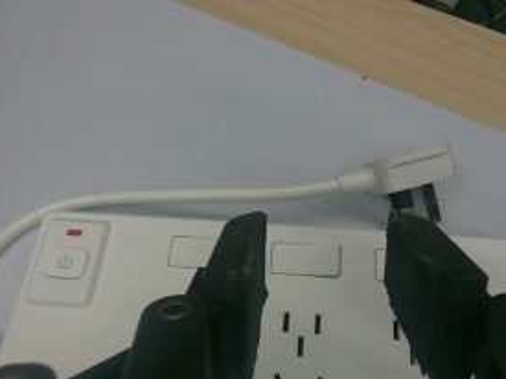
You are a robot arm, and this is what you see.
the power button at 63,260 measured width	1.4 centimetres
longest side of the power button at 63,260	2.0 centimetres
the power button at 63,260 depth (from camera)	17.0 centimetres
